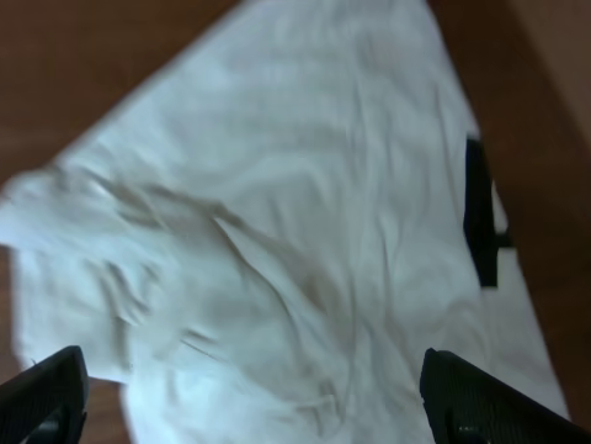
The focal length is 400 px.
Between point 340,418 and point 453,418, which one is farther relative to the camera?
point 340,418

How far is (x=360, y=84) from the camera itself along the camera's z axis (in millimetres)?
235

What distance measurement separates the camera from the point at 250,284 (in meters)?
0.18

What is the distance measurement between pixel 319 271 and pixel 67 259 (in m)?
0.12

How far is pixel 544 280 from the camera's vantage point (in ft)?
0.80

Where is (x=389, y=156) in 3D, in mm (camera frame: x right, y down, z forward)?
(53, -37, 230)

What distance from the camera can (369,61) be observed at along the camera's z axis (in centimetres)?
24.3

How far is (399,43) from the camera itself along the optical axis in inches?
10.06

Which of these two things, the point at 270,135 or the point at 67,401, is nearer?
the point at 67,401

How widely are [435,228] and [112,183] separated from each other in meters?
0.17

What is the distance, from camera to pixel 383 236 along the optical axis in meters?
0.22

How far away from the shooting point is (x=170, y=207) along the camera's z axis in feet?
0.60

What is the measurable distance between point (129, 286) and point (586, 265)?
10.42 inches

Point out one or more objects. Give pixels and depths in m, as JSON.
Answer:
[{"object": "white shirt", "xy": [280, 222], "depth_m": 0.195}, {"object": "short dark strip", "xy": [475, 216], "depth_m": 0.239}]

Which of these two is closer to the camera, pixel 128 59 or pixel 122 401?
pixel 122 401

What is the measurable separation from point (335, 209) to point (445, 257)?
68 mm

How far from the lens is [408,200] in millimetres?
227

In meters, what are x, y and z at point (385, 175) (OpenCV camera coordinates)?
(0.049, -0.026, 0.226)
